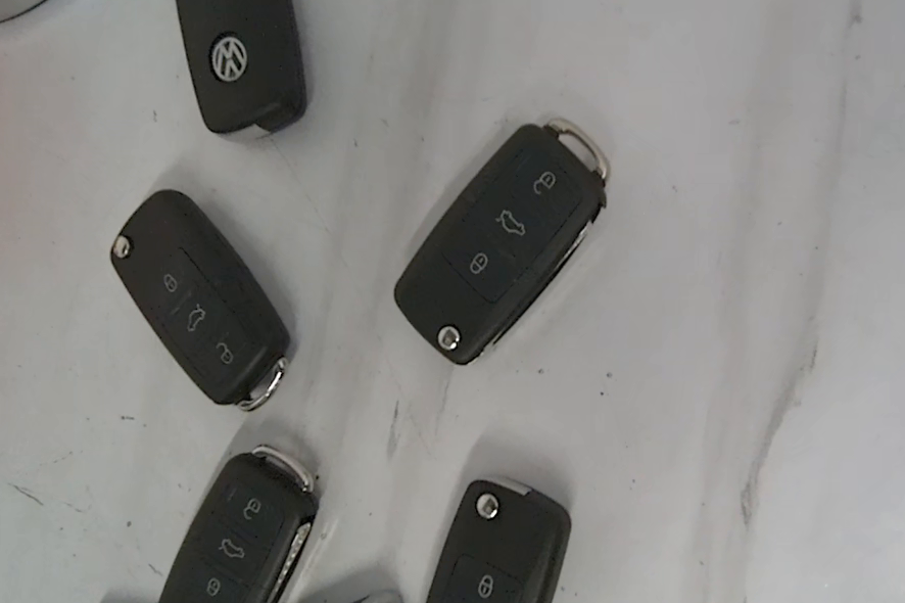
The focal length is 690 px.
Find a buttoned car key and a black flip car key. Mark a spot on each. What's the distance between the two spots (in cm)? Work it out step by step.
Buttoned car key: pixel (492, 256), depth ~ 19.2 cm
Black flip car key: pixel (498, 566), depth ~ 19.5 cm
Difference in the image plane ~ 8.2 cm
Depth difference = 19.5 - 19.2 = 0.3 cm
Distance = sqrt(difference in the image plane**2 + depth difference**2) = sqrt(8.2**2 + 0.3**2) = 8.2 cm
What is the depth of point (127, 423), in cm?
24.2
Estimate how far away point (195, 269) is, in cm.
21.3
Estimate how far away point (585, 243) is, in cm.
20.2
